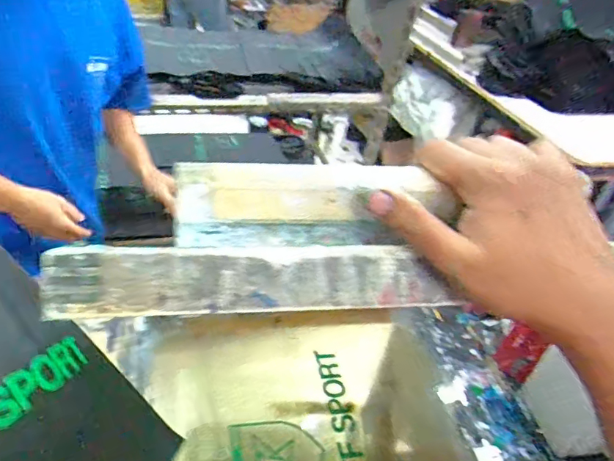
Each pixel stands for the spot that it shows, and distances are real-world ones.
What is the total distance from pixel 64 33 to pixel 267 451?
2.422ft

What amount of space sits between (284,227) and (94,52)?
0.75 meters

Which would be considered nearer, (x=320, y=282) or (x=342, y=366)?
(x=320, y=282)

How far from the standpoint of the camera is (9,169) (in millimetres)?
799

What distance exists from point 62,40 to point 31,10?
0.07 metres

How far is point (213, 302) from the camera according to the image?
0.907 feet

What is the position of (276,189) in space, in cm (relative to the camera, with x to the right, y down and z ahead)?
(-1.8, -2.5, 29.3)

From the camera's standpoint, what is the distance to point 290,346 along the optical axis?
2.417ft

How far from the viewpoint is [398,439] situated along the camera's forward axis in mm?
633

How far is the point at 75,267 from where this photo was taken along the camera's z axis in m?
0.26

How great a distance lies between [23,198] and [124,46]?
0.35 metres

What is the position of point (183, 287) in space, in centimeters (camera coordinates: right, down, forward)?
(-6.9, 3.2, 27.2)

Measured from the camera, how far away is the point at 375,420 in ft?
2.12

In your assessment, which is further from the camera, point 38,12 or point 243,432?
point 38,12

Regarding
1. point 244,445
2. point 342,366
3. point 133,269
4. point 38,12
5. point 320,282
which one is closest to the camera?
point 133,269

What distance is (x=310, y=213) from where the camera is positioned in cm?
30.6

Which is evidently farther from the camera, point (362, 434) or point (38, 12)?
point (38, 12)

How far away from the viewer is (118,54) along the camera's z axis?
36.59 inches

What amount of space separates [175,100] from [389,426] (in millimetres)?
942

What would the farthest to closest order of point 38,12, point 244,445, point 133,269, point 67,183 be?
point 67,183, point 38,12, point 244,445, point 133,269

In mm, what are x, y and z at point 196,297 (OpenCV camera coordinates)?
(-62, 38, 274)

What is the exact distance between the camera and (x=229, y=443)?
595 mm

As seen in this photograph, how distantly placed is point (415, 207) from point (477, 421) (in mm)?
484
